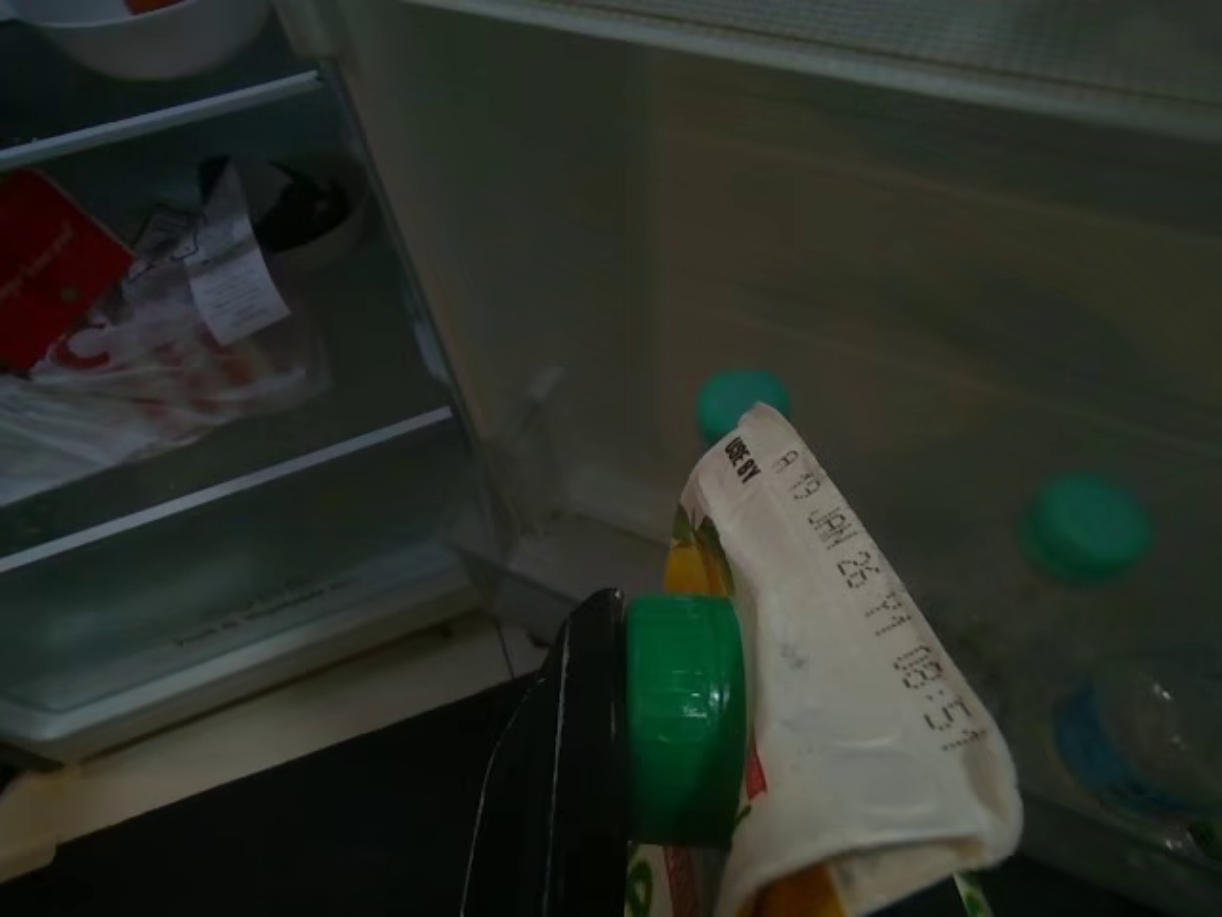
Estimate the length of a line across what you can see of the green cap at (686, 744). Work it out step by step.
Actual size ~ 2.4 cm
Edges: (686, 597), (686, 843)
Apparent size = 843 - 597 = 246 px
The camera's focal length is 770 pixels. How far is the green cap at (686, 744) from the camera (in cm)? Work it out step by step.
Depth = focal length * actual size / apparent size = 770 * 2.4 / 246 = 7.5 cm
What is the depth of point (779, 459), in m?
0.087
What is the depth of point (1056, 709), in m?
0.281
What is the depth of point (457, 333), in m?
0.383
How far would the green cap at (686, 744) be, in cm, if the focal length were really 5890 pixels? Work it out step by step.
Depth = focal length * actual size / apparent size = 5890 * 2.4 / 246 = 57.5 cm
